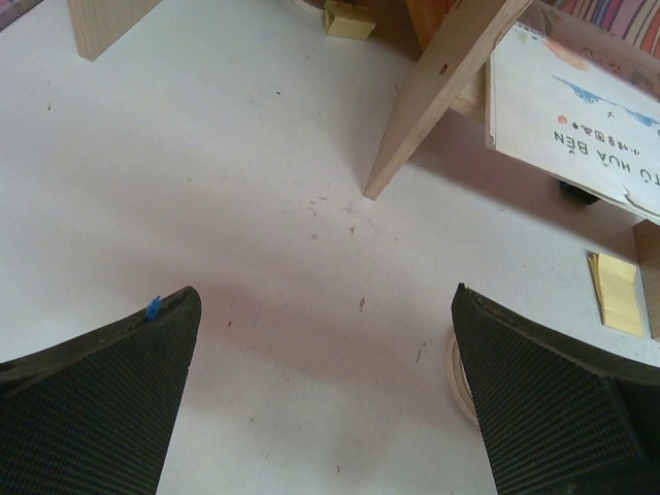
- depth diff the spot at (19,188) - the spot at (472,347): 12.7 cm
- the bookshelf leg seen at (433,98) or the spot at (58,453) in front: the spot at (58,453)
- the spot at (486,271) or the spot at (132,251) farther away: the spot at (486,271)
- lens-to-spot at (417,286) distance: 32.6 cm
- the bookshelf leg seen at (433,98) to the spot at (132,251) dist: 21.8 cm
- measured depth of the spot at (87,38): 30.0 cm
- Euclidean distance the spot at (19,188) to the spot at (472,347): 28.2 cm
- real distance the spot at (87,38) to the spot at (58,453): 32.7 cm
